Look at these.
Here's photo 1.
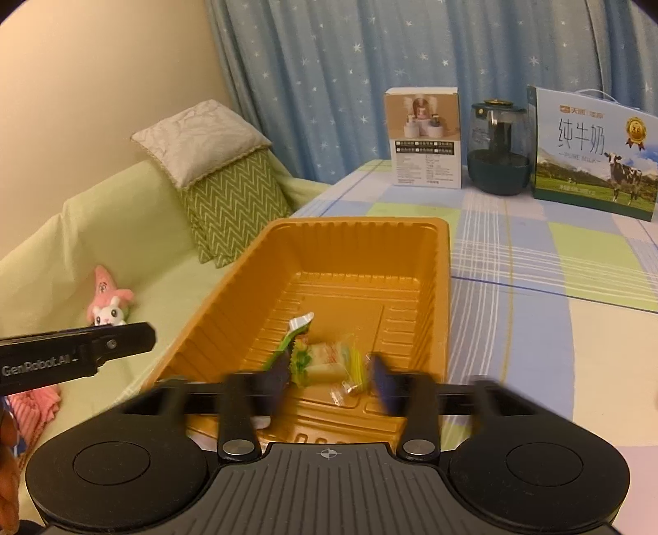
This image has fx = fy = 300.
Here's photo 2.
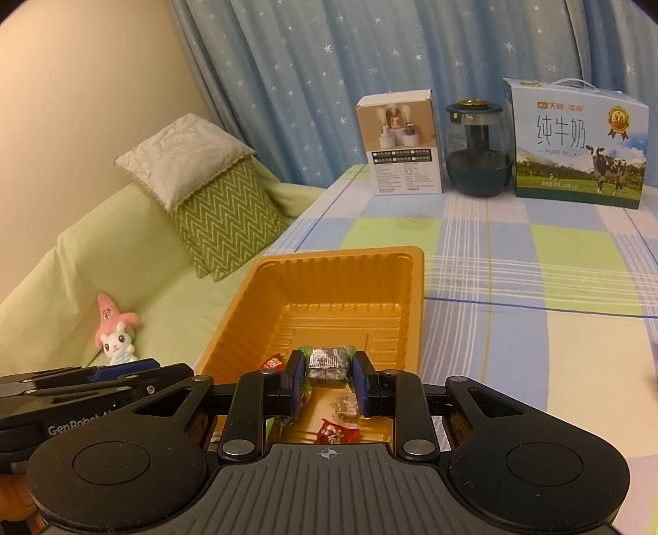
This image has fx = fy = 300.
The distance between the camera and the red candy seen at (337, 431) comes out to 25 cm.
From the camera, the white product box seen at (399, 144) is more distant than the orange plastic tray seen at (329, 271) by 12 cm.
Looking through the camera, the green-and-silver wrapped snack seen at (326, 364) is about 13 cm away.
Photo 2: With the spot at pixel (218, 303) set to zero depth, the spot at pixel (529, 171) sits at -60 cm.
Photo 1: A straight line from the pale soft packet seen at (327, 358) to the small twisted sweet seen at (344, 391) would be 3 cm long.
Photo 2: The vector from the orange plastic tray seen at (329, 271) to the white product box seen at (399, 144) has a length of 29 cm.
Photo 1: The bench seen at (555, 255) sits 32 cm from the camera.
